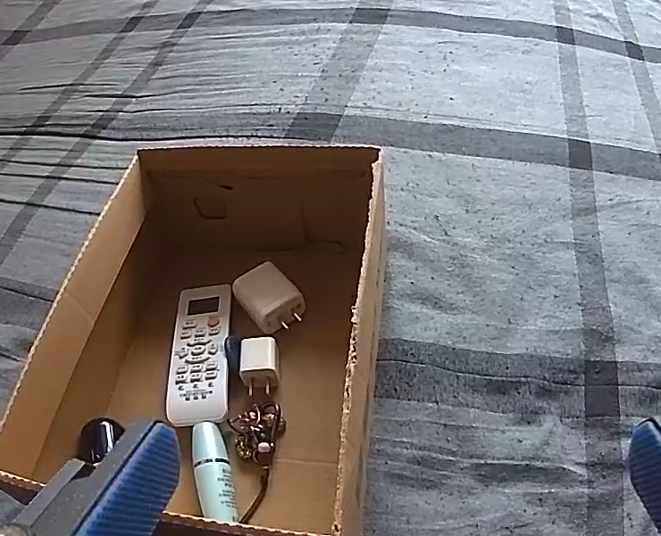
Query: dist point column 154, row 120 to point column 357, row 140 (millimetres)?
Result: The estimated distance from point column 357, row 140 to point column 154, row 120 is 281 mm.
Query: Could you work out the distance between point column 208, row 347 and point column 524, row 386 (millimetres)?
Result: Point column 524, row 386 lies at a distance from point column 208, row 347 of about 246 mm.
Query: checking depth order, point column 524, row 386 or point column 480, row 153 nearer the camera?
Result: Comparing point column 524, row 386 and point column 480, row 153, the smaller distance from the camera belongs to point column 524, row 386.
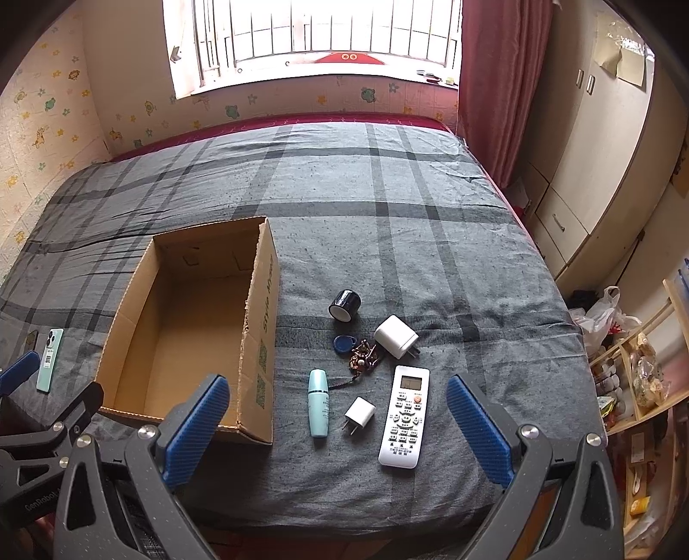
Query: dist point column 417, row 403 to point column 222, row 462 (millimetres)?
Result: The estimated distance from point column 222, row 462 to point column 417, row 403 is 259 mm.
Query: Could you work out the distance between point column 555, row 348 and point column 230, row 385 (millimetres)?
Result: Point column 230, row 385 lies at a distance from point column 555, row 348 of about 515 mm.
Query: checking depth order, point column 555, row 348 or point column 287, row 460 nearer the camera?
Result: Comparing point column 555, row 348 and point column 287, row 460, the smaller distance from the camera belongs to point column 287, row 460.
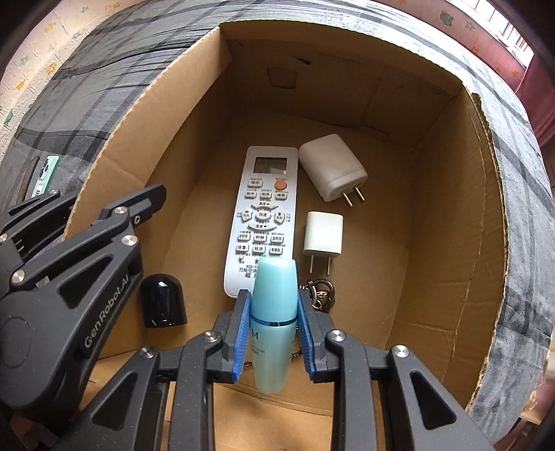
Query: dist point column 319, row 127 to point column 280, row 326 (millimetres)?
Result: The estimated distance from point column 280, row 326 to point column 319, row 127 is 192 mm.
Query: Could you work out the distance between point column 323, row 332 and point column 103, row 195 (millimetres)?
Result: Point column 103, row 195 lies at a distance from point column 323, row 332 of about 133 mm.
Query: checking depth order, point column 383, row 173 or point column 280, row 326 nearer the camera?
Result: Comparing point column 383, row 173 and point column 280, row 326, the smaller distance from the camera belongs to point column 280, row 326.
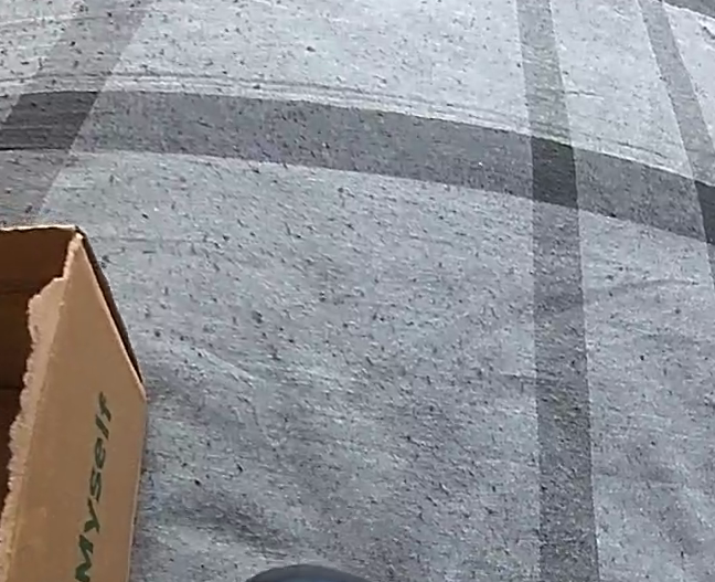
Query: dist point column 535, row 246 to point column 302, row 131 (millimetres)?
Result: The estimated distance from point column 302, row 131 to point column 535, row 246 is 146 mm.
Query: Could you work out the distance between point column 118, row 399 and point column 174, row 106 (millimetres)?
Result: Point column 174, row 106 lies at a distance from point column 118, row 399 of about 222 mm.
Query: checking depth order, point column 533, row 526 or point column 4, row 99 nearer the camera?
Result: Comparing point column 533, row 526 and point column 4, row 99, the smaller distance from the camera belongs to point column 533, row 526.
